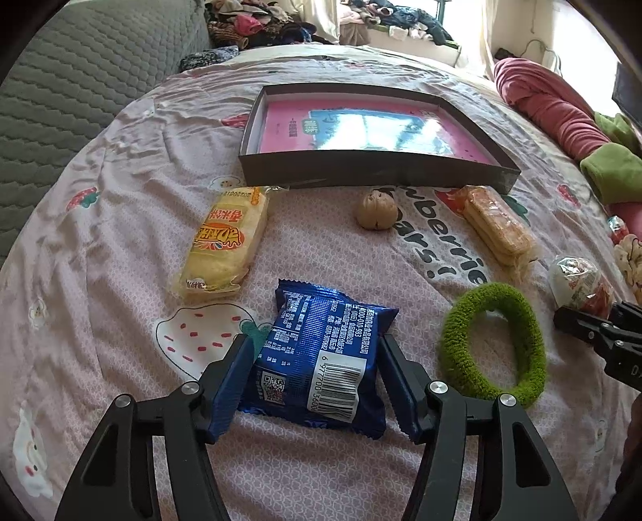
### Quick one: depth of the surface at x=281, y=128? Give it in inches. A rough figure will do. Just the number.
10

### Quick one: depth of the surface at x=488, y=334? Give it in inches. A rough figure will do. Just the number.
5

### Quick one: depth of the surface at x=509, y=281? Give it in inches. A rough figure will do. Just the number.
6

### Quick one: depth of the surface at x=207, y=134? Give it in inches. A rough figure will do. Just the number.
10

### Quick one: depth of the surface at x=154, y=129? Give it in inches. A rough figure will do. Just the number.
12

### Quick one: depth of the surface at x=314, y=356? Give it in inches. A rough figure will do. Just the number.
4

